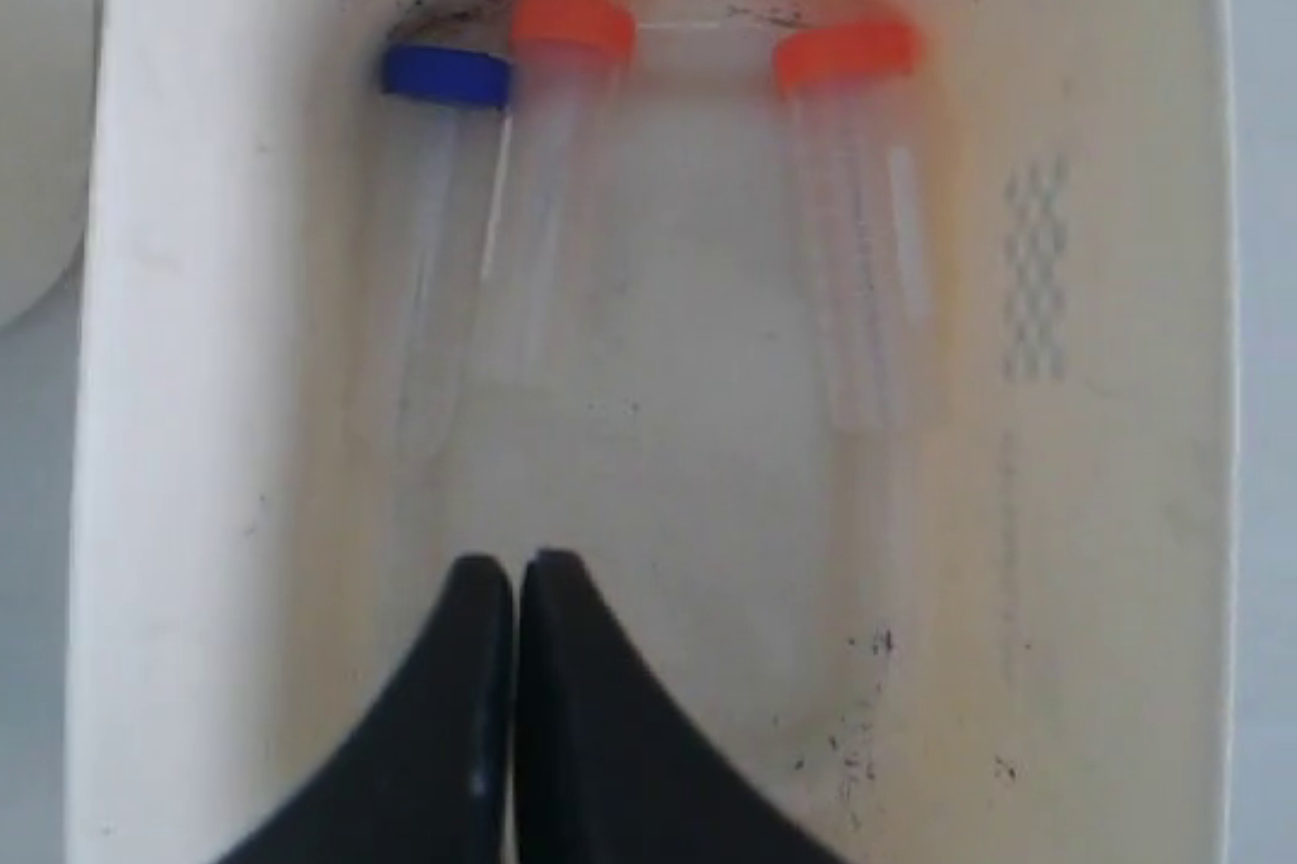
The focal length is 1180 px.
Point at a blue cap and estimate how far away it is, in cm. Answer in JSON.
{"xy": [439, 75], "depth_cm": 30.6}
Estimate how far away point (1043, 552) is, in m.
0.242
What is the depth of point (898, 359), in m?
0.314
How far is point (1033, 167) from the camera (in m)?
0.251
